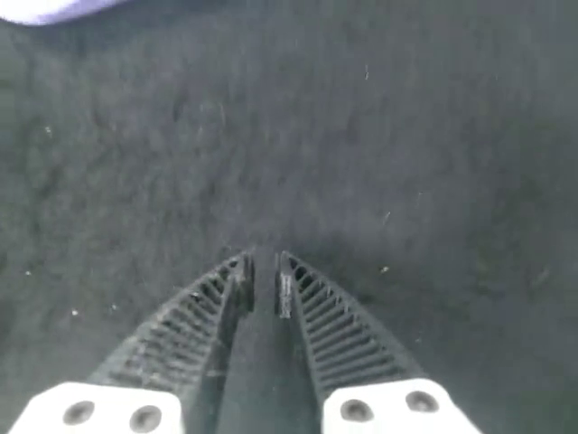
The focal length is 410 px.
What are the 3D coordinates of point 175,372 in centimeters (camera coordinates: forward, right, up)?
(8.6, -2.3, -3.3)

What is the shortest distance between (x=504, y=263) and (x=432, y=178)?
0.135 ft

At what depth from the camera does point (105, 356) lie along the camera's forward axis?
0.140 m

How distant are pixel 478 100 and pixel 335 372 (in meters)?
0.130

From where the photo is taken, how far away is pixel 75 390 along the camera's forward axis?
0.077 metres

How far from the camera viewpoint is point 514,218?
158 millimetres

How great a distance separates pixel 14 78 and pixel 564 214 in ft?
0.713

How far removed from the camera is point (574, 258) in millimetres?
157

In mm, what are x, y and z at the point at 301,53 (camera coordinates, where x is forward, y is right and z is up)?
(165, 7, 63)

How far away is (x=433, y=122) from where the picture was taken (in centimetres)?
16.3

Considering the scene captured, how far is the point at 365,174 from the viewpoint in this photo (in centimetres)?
15.7

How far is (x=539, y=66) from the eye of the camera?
171mm

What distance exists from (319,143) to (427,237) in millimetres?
54

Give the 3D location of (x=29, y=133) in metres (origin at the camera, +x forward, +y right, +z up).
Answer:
(0.152, -0.094, 0.029)

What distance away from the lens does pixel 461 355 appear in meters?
0.147

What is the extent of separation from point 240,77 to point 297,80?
2.2 cm

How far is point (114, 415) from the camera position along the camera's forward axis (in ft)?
0.236

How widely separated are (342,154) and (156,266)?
0.081m
